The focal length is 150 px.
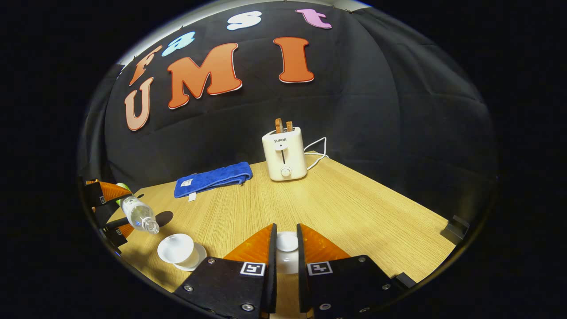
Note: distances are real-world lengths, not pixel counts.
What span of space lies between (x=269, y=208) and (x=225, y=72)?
69.1 cm

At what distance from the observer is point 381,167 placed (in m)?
0.650

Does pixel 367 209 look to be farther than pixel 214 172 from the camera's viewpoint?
No

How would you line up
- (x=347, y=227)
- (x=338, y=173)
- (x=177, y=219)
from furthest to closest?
(x=338, y=173), (x=177, y=219), (x=347, y=227)

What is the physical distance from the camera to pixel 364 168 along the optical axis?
71.9cm

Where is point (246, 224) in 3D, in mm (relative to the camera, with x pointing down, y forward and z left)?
(158, 294, 87)

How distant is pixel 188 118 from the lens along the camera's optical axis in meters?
0.555

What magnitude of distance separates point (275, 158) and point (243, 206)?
0.205 metres

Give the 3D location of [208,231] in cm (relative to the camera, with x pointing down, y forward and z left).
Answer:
(18.2, 26.8, 18.1)

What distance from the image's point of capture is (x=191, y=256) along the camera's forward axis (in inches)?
5.11

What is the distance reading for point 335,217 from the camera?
264 mm

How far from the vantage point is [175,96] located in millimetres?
475

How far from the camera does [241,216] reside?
0.328m

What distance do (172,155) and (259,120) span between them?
1.682 ft

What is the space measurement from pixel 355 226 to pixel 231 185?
0.468 metres

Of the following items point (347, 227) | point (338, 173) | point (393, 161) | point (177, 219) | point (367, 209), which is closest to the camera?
point (347, 227)

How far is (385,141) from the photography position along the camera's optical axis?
23.51 inches

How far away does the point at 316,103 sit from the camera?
0.678 metres

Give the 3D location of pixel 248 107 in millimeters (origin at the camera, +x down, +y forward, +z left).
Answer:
(-307, 621, 174)

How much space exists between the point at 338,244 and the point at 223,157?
680 millimetres

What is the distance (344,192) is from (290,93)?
577mm

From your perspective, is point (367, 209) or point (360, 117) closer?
point (367, 209)
